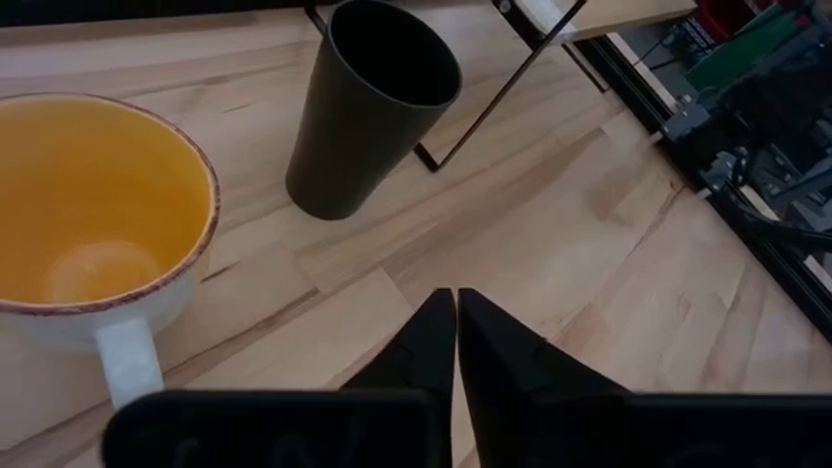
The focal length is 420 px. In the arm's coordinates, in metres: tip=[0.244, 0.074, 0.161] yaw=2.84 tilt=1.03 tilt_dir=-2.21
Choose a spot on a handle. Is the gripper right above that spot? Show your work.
Handle: pixel (125, 337)
Where the gripper would land: (291, 421)
Error right in the picture ≈ -0.079 m
Error up in the picture ≈ 0.005 m
Picture right, in the arm's axes = (cos(yaw), sin(yaw)) = (cos(2.84), sin(2.84)) = (-0.955, 0.297)
Picture up, in the arm's axes = (-sin(yaw), cos(yaw)) = (-0.297, -0.955)
Move = error right · picture right + error up · picture up = -0.079 · (-0.955, 0.297) + 0.005 · (-0.297, -0.955) = (0.074, -0.028) m
Target = tip + move = (0.244, 0.074) + (0.074, -0.028) = (0.318, 0.046) m
Length of the move = √(0.074² + (-0.028)²) = 0.079 m
Lined up (within 0.02 m)? 0.079 ≥ 0.02, so no
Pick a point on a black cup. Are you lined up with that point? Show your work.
Black cup: pixel (380, 72)
Where the gripper would land: (291, 421)
Error right in the picture ≈ -0.003 m
Error up in the picture ≈ 0.182 m
Picture right, in the arm's axes = (cos(yaw), sin(yaw)) = (cos(2.84), sin(2.84)) = (-0.955, 0.297)
Picture up, in the arm's axes = (-sin(yaw), cos(yaw)) = (-0.297, -0.955)
Move = error right · picture right + error up · picture up = -0.003 · (-0.955, 0.297) + 0.182 · (-0.297, -0.955) = (-0.051, -0.175) m
Target = tip + move = (0.244, 0.074) + (-0.051, -0.175) = (0.193, -0.101) m
Length of the move = √((-0.051)² + (-0.175)²) = 0.182 m
Lined up (within 0.02 m)? 0.182 ≥ 0.02, so no
